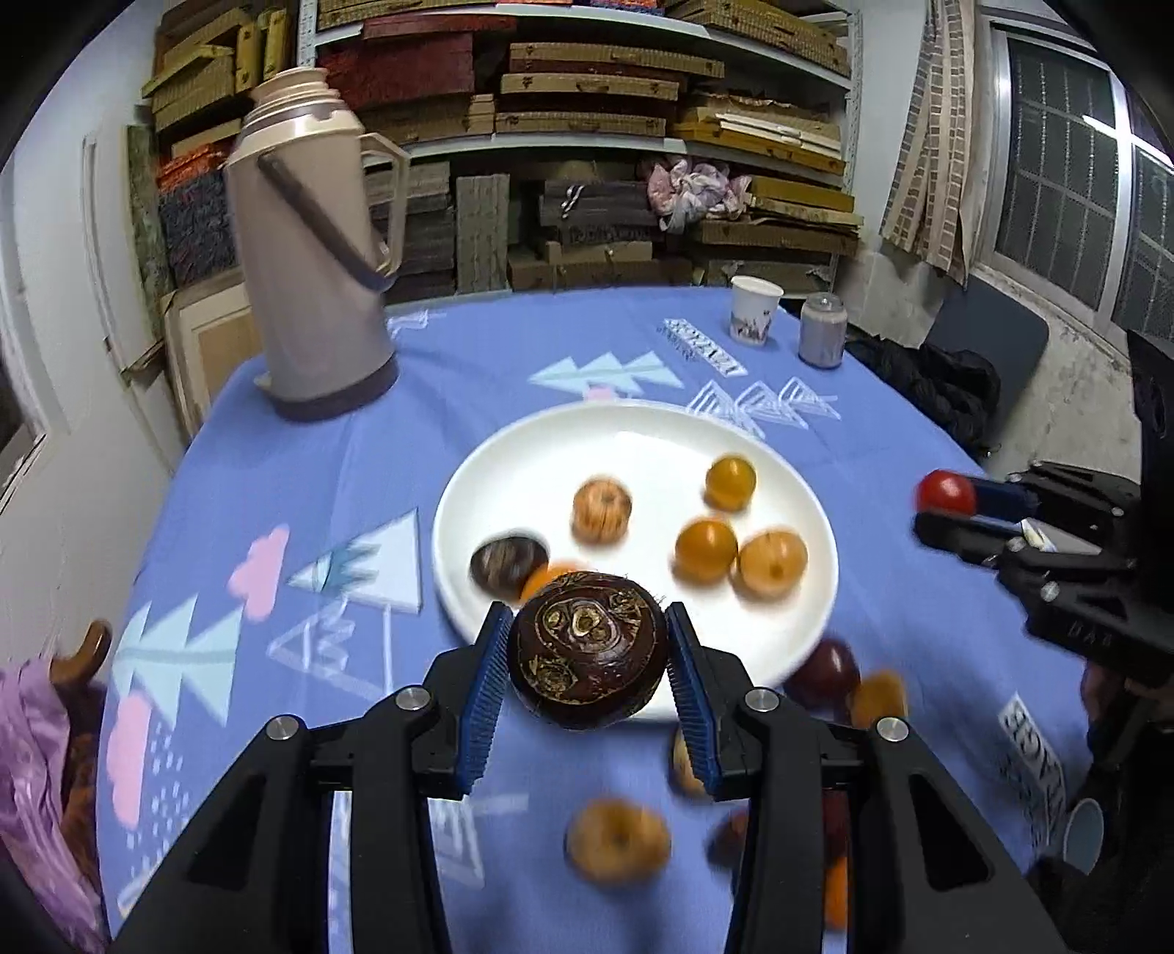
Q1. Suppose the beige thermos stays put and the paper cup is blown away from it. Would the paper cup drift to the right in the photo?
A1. yes

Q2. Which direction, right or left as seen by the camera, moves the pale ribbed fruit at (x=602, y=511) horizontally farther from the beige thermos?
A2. right

